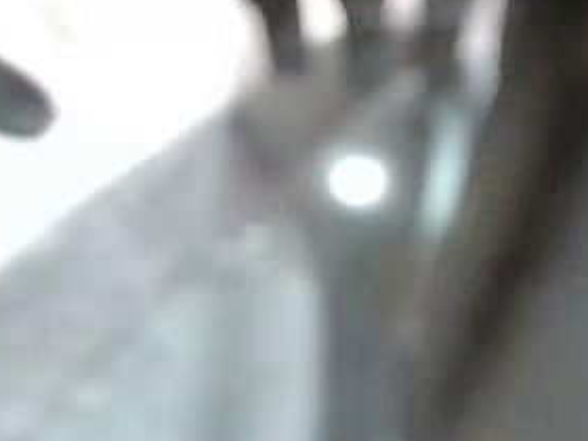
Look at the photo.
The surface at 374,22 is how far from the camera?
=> 14.2 centimeters or so.
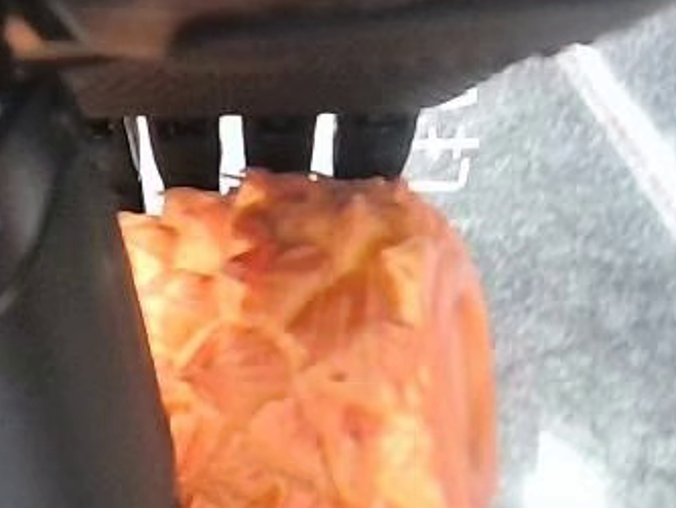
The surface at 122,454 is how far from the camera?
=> 5.2 centimeters or so.
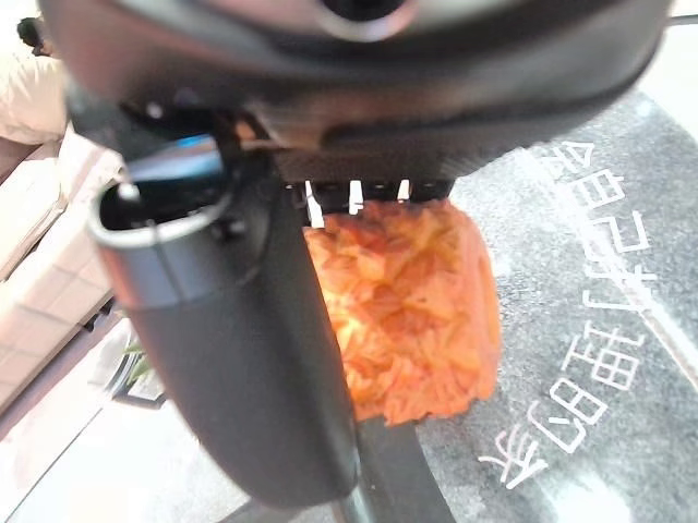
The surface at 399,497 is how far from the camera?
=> 14.0 centimeters or so.
